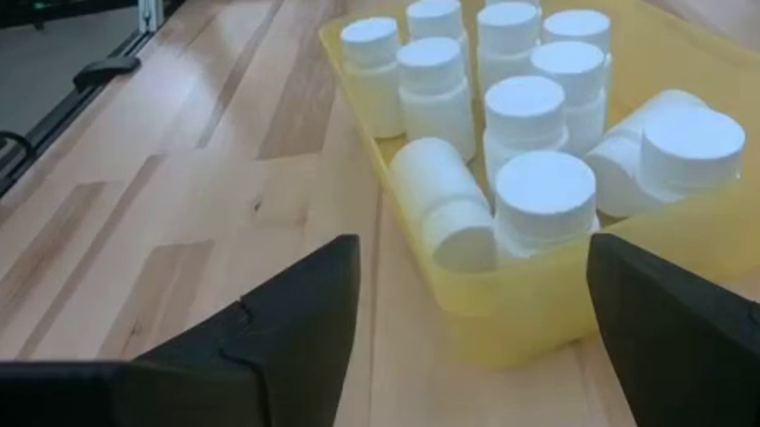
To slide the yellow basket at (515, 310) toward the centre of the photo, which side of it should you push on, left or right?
Right
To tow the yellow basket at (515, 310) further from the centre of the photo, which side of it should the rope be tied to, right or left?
Right
